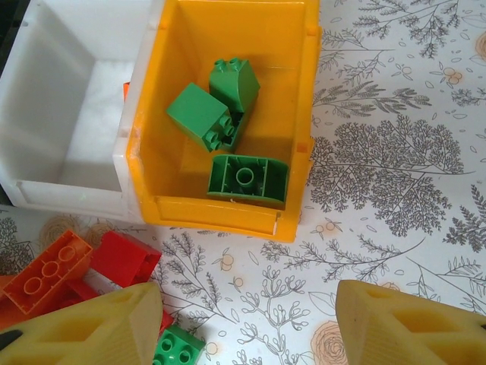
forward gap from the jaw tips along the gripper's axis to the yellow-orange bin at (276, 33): 20.4 cm
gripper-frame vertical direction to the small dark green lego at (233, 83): Up
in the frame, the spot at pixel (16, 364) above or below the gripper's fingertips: Below
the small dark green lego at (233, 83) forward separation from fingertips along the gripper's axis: 17.6 cm
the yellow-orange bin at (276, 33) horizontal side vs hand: Right
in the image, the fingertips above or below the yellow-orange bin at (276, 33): Below
